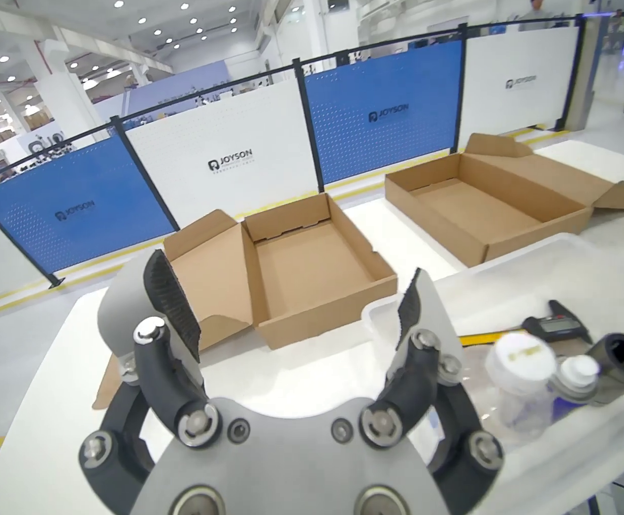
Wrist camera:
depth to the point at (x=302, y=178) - 2435 mm.
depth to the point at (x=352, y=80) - 2041 mm.
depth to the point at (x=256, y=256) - 542 mm.
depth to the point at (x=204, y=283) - 448 mm.
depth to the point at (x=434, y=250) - 471 mm.
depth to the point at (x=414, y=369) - 79 mm.
